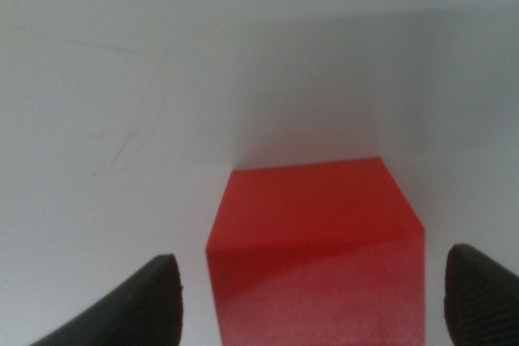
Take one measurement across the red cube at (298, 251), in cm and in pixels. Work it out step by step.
Actual size ≈ 4.8 cm
Edges: (207, 251), (424, 251)
Size in the image = 424 − 207 = 217 px
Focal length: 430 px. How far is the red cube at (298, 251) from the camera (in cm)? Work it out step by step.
Distance from the camera = focal length × actual size ÷ size in the image = 430 × 4.8 ÷ 217 = 9.5 cm
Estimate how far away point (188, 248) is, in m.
0.145
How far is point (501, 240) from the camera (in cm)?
14.9
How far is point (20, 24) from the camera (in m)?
0.121
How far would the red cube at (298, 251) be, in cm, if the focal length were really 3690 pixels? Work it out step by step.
Distance from the camera = focal length × actual size ÷ size in the image = 3690 × 4.8 ÷ 217 = 81.6 cm
